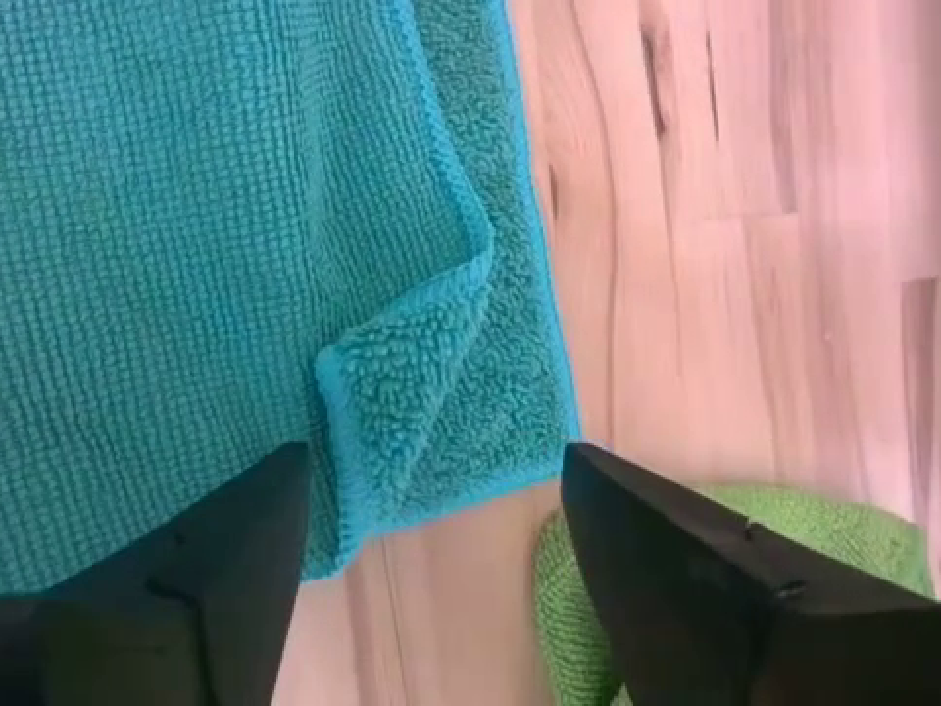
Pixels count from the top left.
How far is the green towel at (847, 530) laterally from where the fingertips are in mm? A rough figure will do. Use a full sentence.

The off-center distance of the green towel at (847, 530) from the gripper centerline is 123 millimetres to the right.

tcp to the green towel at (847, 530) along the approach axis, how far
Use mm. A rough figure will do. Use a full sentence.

Projected onto the approach axis, the distance from the fingertips to the green towel at (847, 530) comes to 55 millimetres.

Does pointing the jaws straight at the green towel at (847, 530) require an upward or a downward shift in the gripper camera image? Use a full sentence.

Seen from the hand camera, aiming at the green towel at (847, 530) calls for a shift down.

